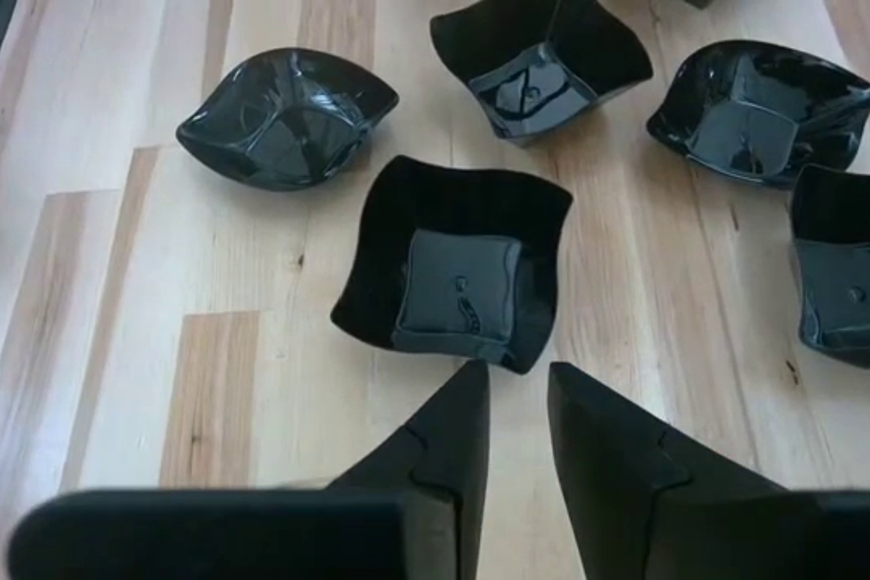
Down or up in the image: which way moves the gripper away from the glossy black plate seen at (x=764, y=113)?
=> down
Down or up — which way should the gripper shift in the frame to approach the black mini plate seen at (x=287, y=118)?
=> up
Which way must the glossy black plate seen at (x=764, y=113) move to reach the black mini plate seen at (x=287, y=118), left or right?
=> left
